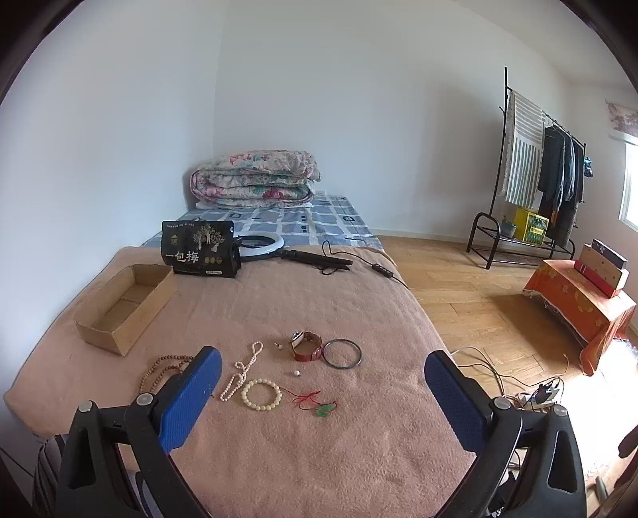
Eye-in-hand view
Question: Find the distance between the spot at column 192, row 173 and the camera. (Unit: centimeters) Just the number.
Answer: 116.3

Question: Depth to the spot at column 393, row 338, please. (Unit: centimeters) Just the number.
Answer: 46.6

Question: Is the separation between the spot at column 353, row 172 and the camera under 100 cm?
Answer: no

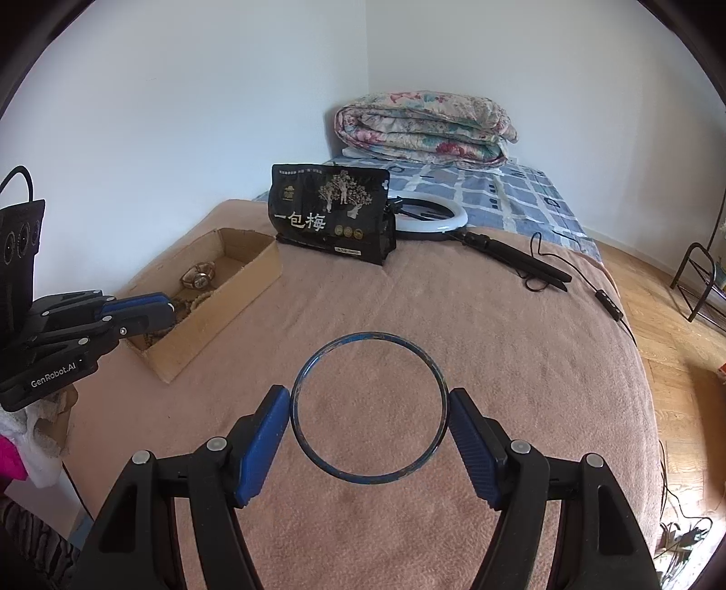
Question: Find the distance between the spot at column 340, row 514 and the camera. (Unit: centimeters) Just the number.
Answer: 19.0

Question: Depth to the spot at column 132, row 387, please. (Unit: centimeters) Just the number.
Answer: 27.5

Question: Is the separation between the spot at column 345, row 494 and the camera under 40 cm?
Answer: yes

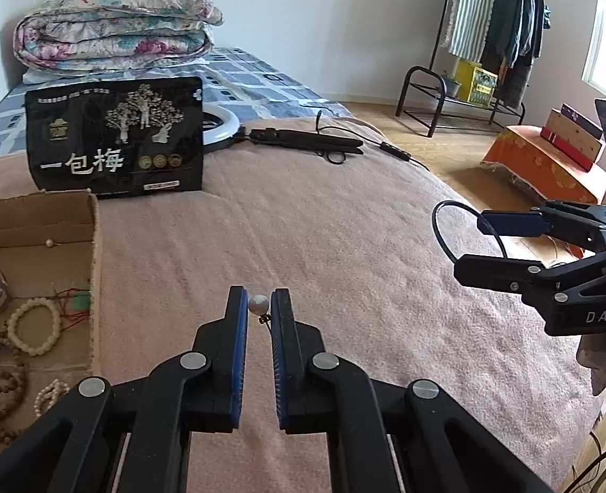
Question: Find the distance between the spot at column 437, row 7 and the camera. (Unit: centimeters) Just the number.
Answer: 178.1

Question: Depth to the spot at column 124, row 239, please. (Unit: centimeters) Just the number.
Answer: 32.4

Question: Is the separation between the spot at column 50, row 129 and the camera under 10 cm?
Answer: no

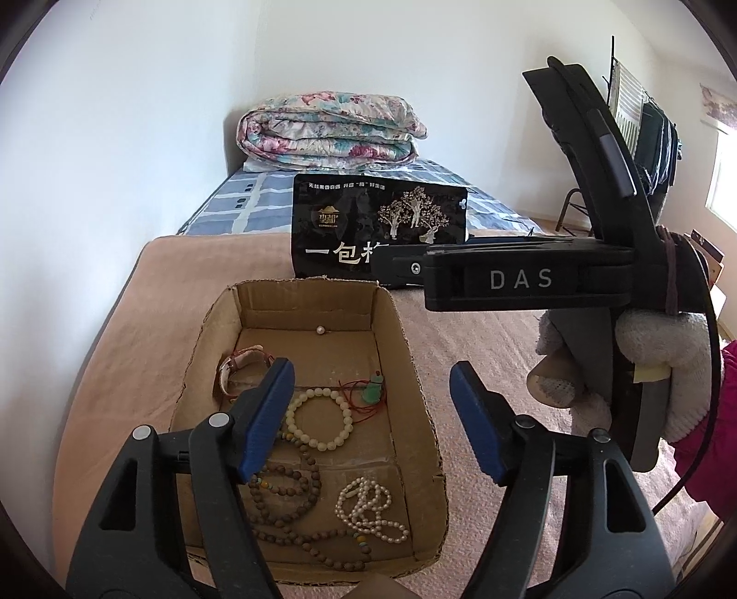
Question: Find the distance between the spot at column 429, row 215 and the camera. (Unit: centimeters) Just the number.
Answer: 37.0

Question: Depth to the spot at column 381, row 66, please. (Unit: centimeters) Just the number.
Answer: 118.0

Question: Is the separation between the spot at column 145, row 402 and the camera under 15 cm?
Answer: no

